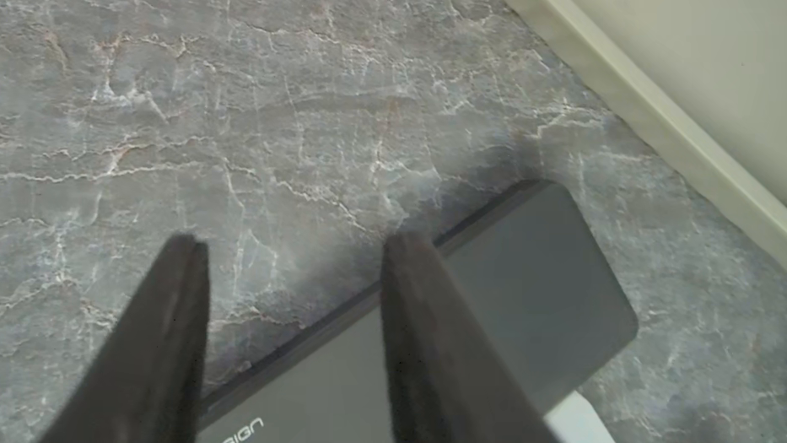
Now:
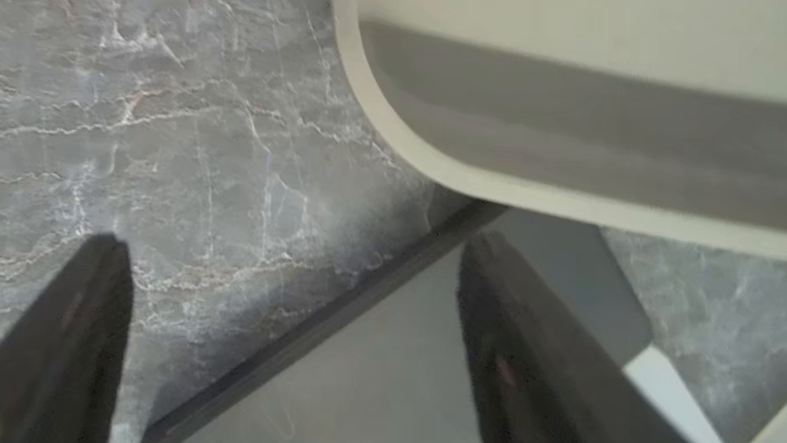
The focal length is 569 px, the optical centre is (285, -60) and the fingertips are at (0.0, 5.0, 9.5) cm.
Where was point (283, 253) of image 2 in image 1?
[252, 307]
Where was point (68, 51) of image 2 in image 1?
[62, 102]
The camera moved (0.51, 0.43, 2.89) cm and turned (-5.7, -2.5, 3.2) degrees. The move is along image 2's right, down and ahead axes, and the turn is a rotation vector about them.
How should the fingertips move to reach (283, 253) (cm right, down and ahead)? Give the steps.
In image 1: (252, 307)
Lens distortion: small, but non-square pixels can throw off triangulation
Depth by eye: about 24.0 cm
Right of the camera: about -0.1 cm
Down from the camera: about 12.4 cm
Offset = (right, down, depth) - fingertips = (-0.1, 12.4, 24.0) - (0.0, 5.0, 9.5) = (-0.1, 7.4, 14.5) cm
Is that point where the fingertips would close? no
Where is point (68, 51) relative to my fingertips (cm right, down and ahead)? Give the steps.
In image 1: (62, 102)
Lens distortion: small
Without the rotation = (62, 102) rotated by (5.7, 2.5, -3.2) degrees = (102, 51)
Parallax in x = 102 - 68 = 34 px
Pixels from centre = 102 - 285 = -183 px
Depth = (focal length * move right - pixels from centre * move ahead) / parallax = (569 * 0.51 - (-183) * 2.89) / 34 = (290.19 - (-528.87)) / 34 = 819.06 / 34 = 24.1 cm
Right of the camera: about -9.2 cm
Down from the camera: about 4.4 cm
Offset = (right, down, depth) - fingertips = (-9.2, 4.4, 24.1) - (0.0, 5.0, 9.5) = (-9.2, -0.6, 14.6) cm
Is that point where the fingertips would close? no
